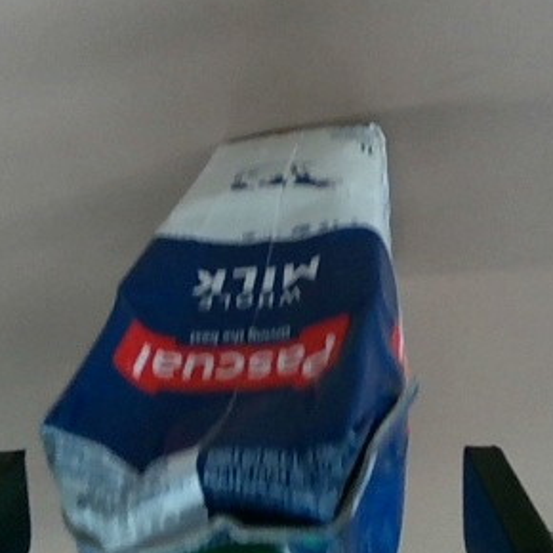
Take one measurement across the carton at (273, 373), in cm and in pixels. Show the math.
Physical size ≈ 7.7 cm
Opposite edges: (71, 380), (406, 369)
Apparent size = √((406 − 71)² + (380 − 369)²) = 335 px
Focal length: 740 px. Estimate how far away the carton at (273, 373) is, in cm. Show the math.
Distance from the camera = focal length × physical size / apparent size = 740 × 7.7 / 335 = 17.0 cm
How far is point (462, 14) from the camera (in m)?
0.297
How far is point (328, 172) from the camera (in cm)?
25.8
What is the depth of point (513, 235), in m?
0.331
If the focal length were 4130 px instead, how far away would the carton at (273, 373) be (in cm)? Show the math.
Distance from the camera = focal length × physical size / apparent size = 4130 × 7.7 / 335 = 94.9 cm
